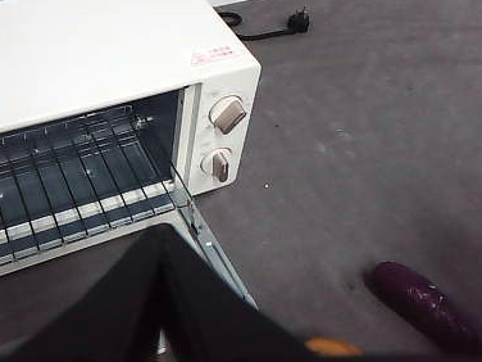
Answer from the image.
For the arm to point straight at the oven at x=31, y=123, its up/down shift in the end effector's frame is 9.3 cm down.
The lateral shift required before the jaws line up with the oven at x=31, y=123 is 10.7 cm to the left.
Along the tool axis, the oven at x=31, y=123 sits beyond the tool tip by 34.4 cm.
